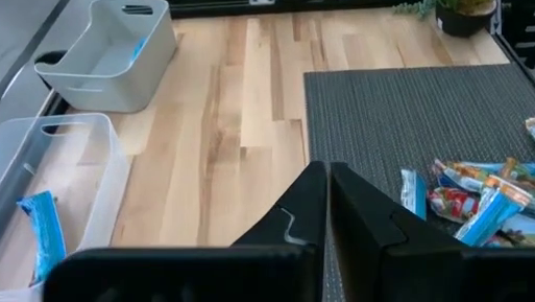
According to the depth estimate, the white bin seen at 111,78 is 44.5 centimeters from the camera.
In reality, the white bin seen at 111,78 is 22.1 centimeters wide.
